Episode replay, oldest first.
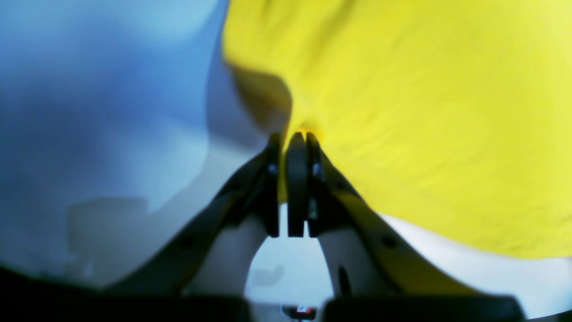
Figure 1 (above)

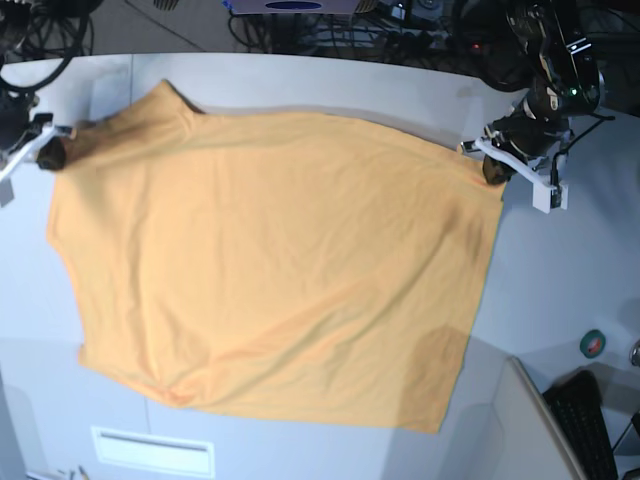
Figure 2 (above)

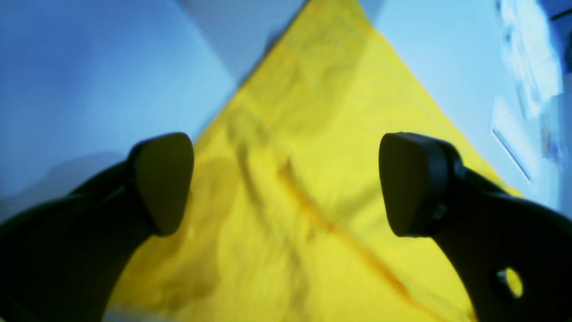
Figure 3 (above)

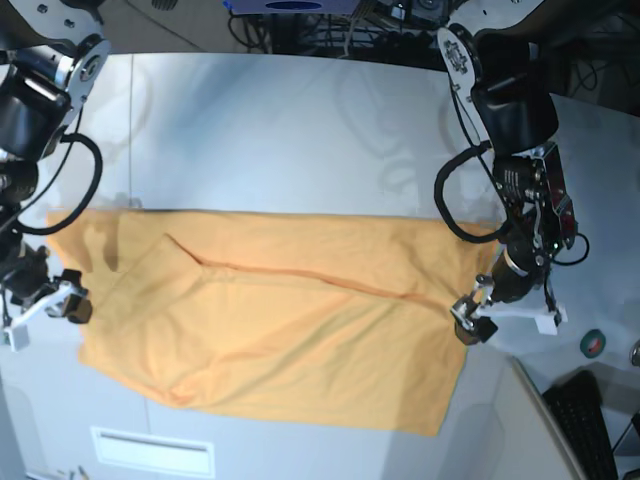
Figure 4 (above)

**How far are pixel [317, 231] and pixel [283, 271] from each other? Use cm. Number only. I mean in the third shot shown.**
4.6

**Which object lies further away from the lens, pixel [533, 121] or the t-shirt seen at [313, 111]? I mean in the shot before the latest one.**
pixel [533, 121]

